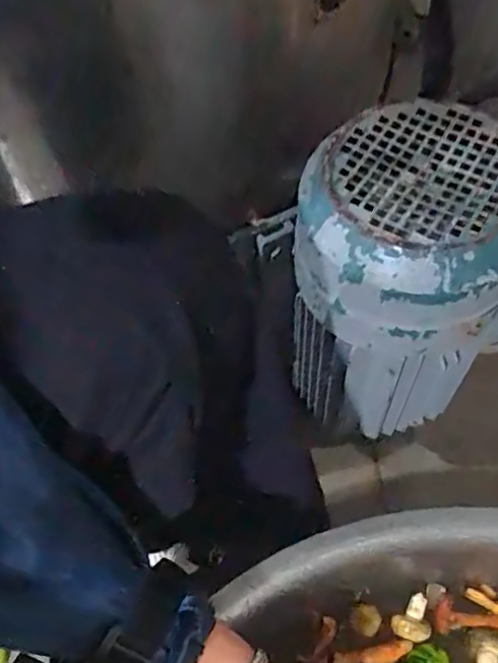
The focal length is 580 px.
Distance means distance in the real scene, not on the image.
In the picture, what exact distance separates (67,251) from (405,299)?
0.320 meters

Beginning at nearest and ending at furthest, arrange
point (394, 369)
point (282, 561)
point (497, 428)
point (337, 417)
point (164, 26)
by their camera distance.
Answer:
point (282, 561) → point (394, 369) → point (337, 417) → point (164, 26) → point (497, 428)

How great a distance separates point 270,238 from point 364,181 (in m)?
0.116

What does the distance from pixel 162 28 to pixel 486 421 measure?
0.604 metres

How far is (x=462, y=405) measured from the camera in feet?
2.701

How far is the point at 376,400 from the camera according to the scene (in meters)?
0.503

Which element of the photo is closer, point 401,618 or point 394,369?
point 401,618

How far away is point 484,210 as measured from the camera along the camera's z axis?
401mm

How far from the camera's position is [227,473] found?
0.425m

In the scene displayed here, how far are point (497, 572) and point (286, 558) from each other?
18.3 cm

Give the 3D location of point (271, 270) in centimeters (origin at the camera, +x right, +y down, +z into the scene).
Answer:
(2.1, -4.5, 51.9)

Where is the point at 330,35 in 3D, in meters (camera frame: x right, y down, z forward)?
(0.072, -0.240, 0.568)

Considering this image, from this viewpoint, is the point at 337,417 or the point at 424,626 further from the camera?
the point at 337,417

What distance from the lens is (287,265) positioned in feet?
1.687

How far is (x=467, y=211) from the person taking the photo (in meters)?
0.402

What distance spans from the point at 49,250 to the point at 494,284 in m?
0.377

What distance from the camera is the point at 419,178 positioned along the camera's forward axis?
42.0cm

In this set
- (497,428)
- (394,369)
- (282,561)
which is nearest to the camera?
(282,561)

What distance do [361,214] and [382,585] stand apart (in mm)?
274

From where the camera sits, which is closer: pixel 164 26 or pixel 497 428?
pixel 164 26

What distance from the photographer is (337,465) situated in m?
0.755

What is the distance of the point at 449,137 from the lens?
43.8 cm

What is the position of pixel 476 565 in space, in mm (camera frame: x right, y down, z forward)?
(181, 185, 425)
